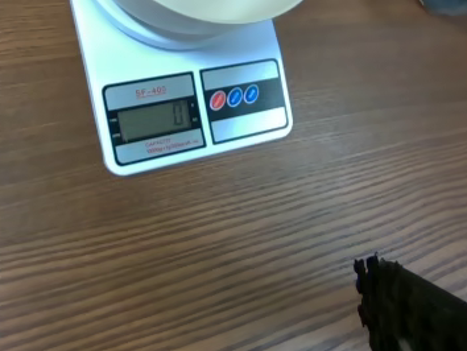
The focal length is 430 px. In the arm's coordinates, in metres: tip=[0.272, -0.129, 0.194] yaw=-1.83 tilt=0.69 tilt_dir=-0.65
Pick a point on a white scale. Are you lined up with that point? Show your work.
White scale: pixel (191, 104)
Where the gripper would land, going straight down: (77, 228)
Error right in the image ≈ 0.074 m
Error up in the image ≈ 0.087 m
Image right, in the arm's axes = (cos(yaw), sin(yaw)) = (cos(-1.83), sin(-1.83)) = (-0.256, -0.967)
Image up, in the arm's axes = (-sin(yaw), cos(yaw)) = (0.967, -0.256)
Move = error right · image right + error up · image up = 0.074 · (-0.256, -0.967) + 0.087 · (0.967, -0.256) = (0.065, -0.094) m
Goal = tip + move = (0.272, -0.129) + (0.065, -0.094) = (0.337, -0.223) m
Length of the move = √(0.065² + (-0.094)²) = 0.114 m
Lined up (within 0.02 m)? 0.114 ≥ 0.02, so no
